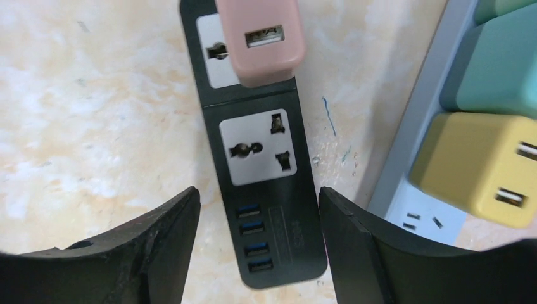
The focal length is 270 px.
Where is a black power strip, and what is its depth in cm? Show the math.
Pixel: (271, 206)
Edge pixels: (211, 147), (303, 126)
Size in pixels = √((303 - 211)² + (147 - 126)²) = 94 px
Real size ≈ 4.8 cm
Distance = focal length · real size / size in pixels = 270 · 4.8 / 94 = 13.8 cm
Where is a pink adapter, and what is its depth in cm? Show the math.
Pixel: (261, 25)
Edge pixels: (226, 45), (302, 28)
Size in pixels = √((302 - 226)² + (45 - 28)²) = 78 px
Real size ≈ 2.5 cm
Distance = focal length · real size / size in pixels = 270 · 2.5 / 78 = 8.7 cm
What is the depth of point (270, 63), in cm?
8.9
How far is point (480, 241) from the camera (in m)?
0.182
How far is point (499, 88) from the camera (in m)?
0.103
